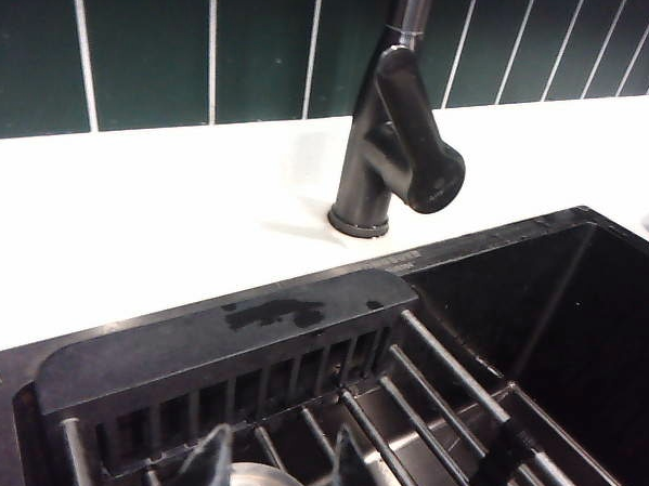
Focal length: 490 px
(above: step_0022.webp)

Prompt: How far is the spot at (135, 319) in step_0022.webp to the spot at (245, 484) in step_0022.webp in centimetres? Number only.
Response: 10.3

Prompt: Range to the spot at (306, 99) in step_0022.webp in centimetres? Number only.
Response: 38.2

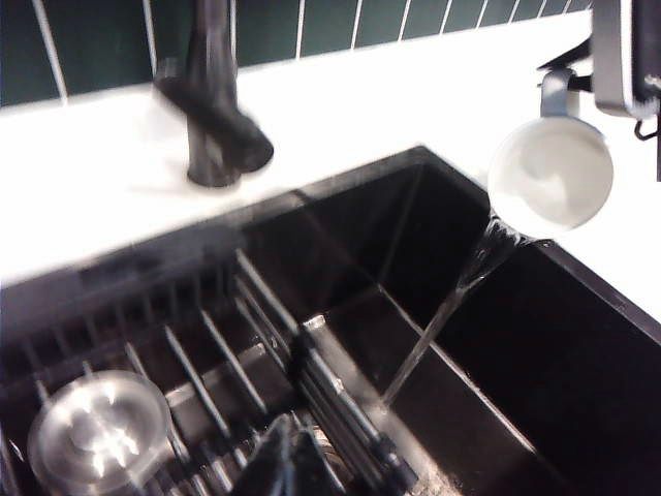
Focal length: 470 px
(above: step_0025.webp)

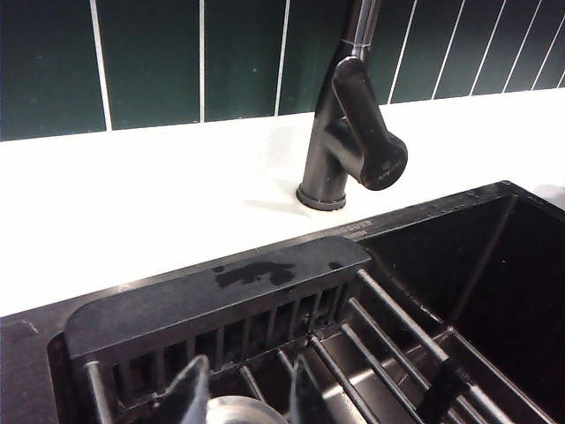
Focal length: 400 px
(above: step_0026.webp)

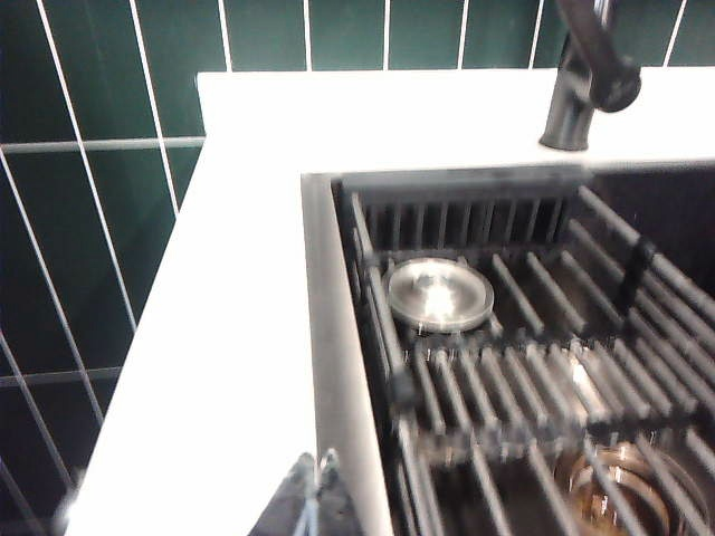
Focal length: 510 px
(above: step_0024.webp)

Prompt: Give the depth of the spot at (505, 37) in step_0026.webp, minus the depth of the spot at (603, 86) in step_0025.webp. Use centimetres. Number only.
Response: 23.1

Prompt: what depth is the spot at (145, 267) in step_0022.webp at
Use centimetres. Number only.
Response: 30.4

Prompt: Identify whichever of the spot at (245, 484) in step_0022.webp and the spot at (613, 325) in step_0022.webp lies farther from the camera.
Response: spot at (613, 325) in step_0022.webp

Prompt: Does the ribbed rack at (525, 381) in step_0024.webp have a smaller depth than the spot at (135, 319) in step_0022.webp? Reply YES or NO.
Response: NO

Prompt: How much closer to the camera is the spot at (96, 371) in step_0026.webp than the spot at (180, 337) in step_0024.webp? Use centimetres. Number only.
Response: 3.9

